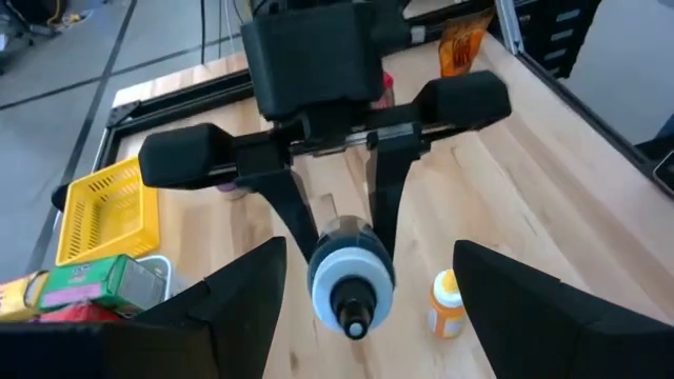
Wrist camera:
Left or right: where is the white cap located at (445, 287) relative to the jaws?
Right, that's it.

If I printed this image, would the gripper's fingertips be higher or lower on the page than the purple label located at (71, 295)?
In the image, the gripper's fingertips appear higher than the purple label located at (71, 295).

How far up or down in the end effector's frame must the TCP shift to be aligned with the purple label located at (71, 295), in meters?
Go 0.128 meters down.

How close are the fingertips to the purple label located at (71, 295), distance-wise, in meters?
My estimate: 0.312 meters.

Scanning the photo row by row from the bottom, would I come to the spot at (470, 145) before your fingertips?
No.

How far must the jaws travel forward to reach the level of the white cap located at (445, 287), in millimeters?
Looks like 130 millimeters.

